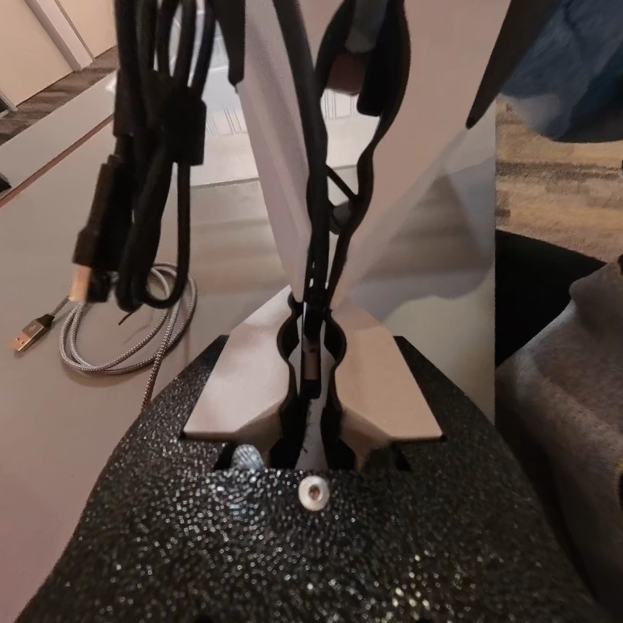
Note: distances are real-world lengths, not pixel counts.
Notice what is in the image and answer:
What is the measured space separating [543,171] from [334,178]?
5.188 ft

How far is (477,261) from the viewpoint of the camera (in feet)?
0.69

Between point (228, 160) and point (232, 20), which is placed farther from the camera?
point (228, 160)

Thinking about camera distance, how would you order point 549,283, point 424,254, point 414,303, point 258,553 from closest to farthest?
point 258,553 < point 414,303 < point 424,254 < point 549,283

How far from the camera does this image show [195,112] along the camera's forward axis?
7.4 centimetres

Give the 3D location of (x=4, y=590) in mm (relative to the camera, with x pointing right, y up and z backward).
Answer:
(-165, -150, -141)

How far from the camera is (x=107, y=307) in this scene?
234 millimetres

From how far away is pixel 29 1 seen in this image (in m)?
2.63

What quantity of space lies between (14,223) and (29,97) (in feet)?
13.77

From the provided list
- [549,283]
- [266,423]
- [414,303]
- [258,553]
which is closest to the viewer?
[258,553]

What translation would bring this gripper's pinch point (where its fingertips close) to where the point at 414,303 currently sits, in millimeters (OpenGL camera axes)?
(77, -9, -45)

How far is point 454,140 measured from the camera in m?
0.07

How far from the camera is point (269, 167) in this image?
7.5 cm

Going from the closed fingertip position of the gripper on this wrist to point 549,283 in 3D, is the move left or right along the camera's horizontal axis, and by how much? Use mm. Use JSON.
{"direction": "right", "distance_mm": 282}

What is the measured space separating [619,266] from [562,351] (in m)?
0.08

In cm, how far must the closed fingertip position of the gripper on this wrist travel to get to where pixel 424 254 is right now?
12.0

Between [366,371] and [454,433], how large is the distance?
0.090 ft

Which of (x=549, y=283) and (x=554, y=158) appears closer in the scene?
(x=549, y=283)

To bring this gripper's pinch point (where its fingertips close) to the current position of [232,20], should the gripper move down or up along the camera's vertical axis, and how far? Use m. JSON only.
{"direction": "up", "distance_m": 0.054}

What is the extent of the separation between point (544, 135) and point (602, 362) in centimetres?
20.7

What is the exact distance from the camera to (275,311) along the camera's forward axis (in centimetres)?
10.8

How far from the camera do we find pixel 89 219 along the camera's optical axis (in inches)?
3.13

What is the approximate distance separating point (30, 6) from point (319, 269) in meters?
4.95

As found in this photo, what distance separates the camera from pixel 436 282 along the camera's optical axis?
0.20 meters

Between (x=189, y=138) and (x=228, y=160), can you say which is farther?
(x=228, y=160)

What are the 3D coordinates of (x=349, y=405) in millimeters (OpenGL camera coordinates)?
(10, -25, -71)

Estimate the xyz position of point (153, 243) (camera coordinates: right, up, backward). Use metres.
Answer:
(-0.053, 0.023, -0.087)
